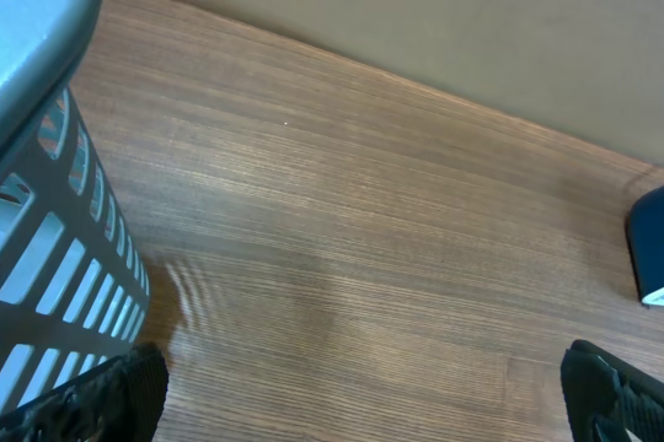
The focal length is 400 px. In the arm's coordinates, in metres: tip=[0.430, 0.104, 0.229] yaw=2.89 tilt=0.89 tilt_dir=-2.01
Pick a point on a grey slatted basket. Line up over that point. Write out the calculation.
Grey slatted basket: at (60, 280)
Spot straight below the gripper: (296, 386)
Gap right in the image ≈ -0.097 m
Gap up in the image ≈ 0.030 m
Image right, in the arm's axes = (cos(yaw), sin(yaw)) = (cos(2.89), sin(2.89)) = (-0.969, 0.249)
Image up, in the arm's axes = (-sin(yaw), cos(yaw)) = (-0.249, -0.969)
Move = gap right × image right + gap up × image up = -0.097 × (-0.969, 0.249) + 0.030 × (-0.249, -0.969) = (0.087, -0.053) m
New position = tip + move = (0.430, 0.104) + (0.087, -0.053) = (0.517, 0.051) m
Length of the move = √(0.087² + (-0.053)²) = 0.102 m
Lined up to begin with (within 0.02 m)? 0.102 ≥ 0.02, so no
